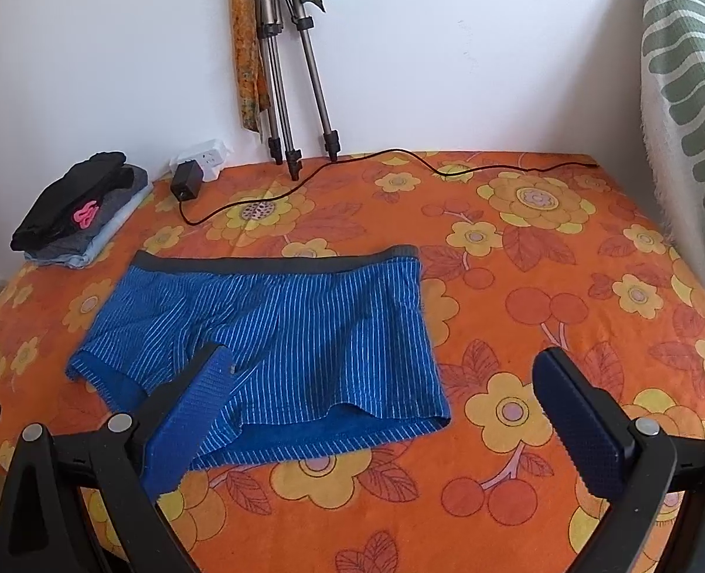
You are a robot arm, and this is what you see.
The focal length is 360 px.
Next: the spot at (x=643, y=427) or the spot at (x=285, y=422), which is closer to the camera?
spot at (x=643, y=427)
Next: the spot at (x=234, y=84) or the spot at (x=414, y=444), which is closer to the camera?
spot at (x=414, y=444)
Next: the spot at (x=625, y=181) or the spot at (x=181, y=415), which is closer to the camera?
spot at (x=181, y=415)
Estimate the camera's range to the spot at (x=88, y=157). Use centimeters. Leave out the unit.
67.1
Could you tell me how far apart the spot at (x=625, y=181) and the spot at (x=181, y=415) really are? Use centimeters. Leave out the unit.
81.6
